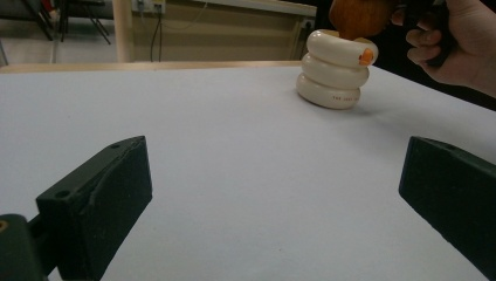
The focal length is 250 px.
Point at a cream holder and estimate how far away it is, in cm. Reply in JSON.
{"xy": [338, 59], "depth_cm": 34.8}
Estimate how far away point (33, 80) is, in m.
0.308
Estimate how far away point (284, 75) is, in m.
0.501
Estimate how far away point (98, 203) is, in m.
0.062
